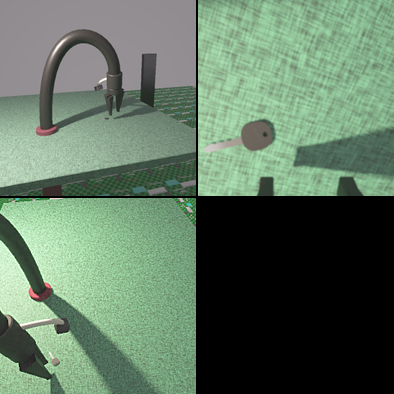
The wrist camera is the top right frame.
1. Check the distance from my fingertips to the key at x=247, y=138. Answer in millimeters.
53 mm.
